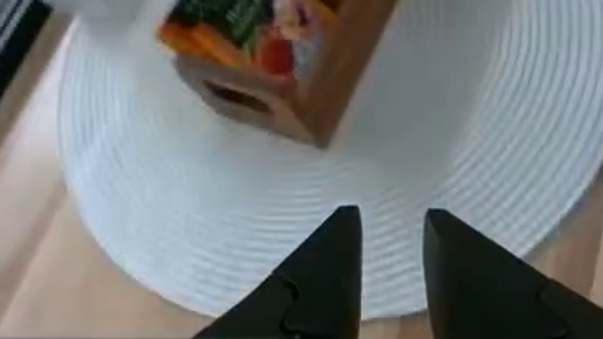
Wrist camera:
> The wooden tray at column 333, row 73 sideways from the fingers: how far, in m? Positive means right.
-0.021
> Tell me the along-axis distance from the gripper's tips to the wooden tray at column 333, row 73. (Unit: m)
0.195
